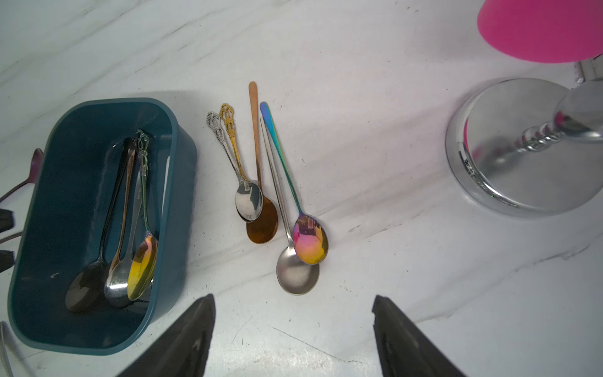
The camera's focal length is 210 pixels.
(1) Is the TCP nearer the dark teal storage box @ (x=82, y=152) or the silver spoon @ (x=248, y=197)?
a: the silver spoon
b: the dark teal storage box
Solution: a
